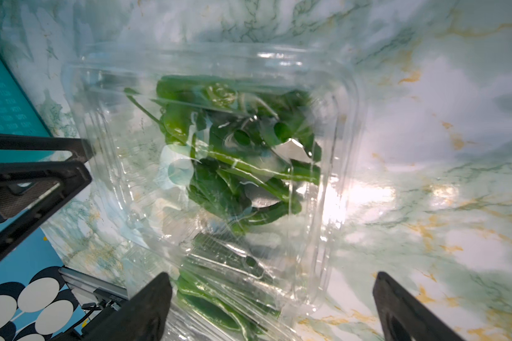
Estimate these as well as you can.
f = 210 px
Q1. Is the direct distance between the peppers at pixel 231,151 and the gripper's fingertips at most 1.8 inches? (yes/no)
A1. No

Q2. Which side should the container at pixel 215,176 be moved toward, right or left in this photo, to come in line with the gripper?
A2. Right

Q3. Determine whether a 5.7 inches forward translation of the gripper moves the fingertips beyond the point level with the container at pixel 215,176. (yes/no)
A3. Yes

